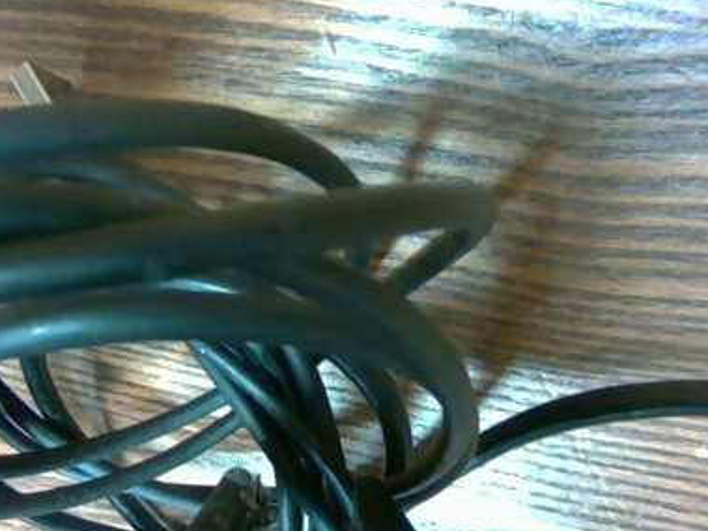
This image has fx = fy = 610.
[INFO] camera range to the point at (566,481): 12 cm.
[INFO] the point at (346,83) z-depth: 11 cm.
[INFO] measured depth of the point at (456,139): 11 cm.
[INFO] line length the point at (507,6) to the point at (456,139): 2 cm.
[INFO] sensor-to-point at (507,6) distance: 10 cm.
